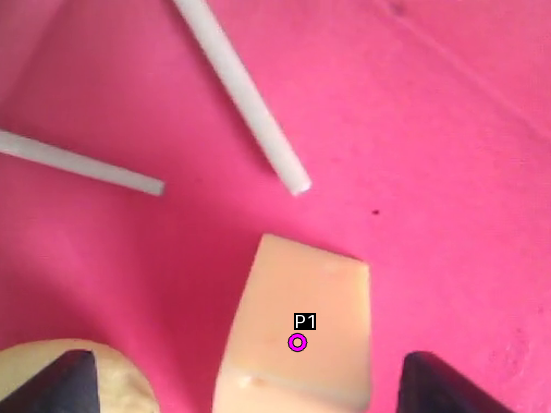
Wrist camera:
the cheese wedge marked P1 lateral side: right
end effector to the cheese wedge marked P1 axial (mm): 7
